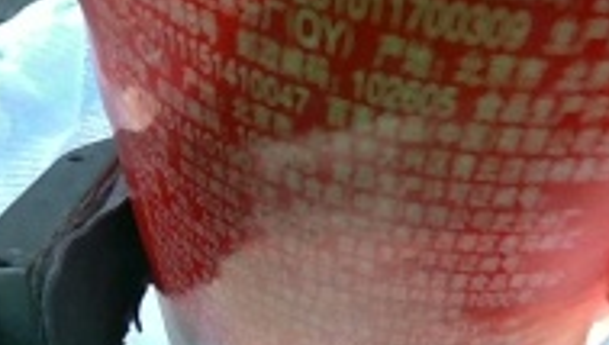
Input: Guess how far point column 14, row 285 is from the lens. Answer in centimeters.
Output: Its depth is about 6.9 centimeters.
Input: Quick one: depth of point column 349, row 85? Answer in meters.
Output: That's 0.045 meters.
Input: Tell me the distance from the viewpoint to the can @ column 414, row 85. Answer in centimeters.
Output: Roughly 4.4 centimeters.
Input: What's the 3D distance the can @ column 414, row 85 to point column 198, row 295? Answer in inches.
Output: Somewhere around 1.5 inches.
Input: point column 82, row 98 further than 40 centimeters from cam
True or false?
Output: False.
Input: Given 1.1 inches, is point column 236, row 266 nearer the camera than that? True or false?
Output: False.
